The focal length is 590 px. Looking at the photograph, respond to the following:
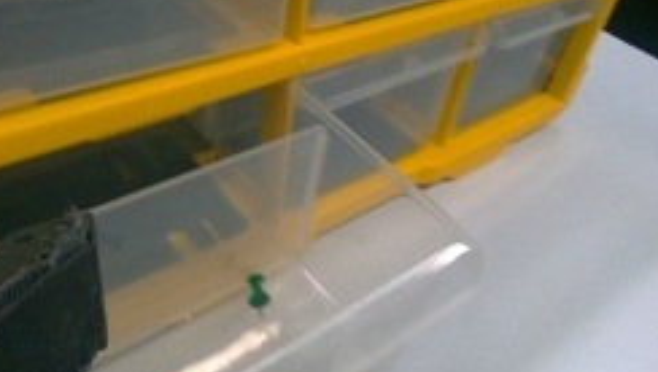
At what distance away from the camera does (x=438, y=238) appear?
185mm

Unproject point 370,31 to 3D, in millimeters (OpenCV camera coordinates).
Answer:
(17, -63, 239)

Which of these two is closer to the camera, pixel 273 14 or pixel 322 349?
pixel 322 349

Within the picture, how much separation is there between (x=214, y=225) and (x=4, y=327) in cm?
14.7

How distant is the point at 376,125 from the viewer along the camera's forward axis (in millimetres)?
294

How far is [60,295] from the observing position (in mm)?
75

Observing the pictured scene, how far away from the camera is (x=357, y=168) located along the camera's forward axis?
21.0 centimetres

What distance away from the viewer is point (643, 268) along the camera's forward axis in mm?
332

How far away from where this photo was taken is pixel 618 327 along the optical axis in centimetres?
29.6

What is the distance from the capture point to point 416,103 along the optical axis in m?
0.308

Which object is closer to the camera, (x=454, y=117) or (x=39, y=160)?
(x=39, y=160)

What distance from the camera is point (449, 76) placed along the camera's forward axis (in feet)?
1.022

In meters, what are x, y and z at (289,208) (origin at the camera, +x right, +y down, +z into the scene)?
(-0.015, 0.009, 0.233)

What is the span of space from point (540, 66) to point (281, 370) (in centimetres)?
31.3

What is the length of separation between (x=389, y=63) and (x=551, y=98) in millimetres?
205

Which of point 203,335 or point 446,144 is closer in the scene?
point 203,335

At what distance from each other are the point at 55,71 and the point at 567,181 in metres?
0.321

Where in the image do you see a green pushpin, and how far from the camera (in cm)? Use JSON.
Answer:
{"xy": [260, 292], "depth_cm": 24.3}
